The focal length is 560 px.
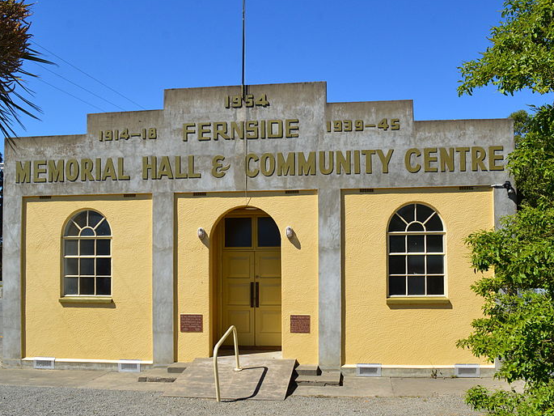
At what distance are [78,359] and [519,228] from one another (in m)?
8.71

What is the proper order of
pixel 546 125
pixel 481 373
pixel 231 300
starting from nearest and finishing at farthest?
pixel 546 125, pixel 481 373, pixel 231 300

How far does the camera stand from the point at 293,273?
10.4 m

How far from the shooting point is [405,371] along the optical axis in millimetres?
9966

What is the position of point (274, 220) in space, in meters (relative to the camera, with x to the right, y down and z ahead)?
(-0.05, 0.24, 10.56)

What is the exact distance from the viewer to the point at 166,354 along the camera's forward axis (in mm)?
10600

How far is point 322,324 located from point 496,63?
6.10 meters

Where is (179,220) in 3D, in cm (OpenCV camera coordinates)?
(-187, 24, 1080)

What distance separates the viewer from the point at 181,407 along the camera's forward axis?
27.7ft

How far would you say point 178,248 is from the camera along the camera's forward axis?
1073 cm

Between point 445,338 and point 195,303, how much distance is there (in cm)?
464

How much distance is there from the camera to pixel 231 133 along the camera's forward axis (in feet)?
35.2

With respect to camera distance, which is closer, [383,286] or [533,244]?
[533,244]

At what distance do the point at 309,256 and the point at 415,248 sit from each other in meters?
1.95

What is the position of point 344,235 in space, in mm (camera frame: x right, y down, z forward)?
(1240, 515, 10297)

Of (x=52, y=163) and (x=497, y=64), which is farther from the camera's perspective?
(x=52, y=163)

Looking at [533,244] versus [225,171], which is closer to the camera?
[533,244]

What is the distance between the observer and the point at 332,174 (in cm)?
1038

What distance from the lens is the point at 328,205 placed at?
10.3 m

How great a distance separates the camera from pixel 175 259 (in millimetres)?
10733

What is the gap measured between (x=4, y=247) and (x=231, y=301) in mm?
4697

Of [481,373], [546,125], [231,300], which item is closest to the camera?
[546,125]

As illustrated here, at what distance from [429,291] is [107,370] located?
6.30 meters
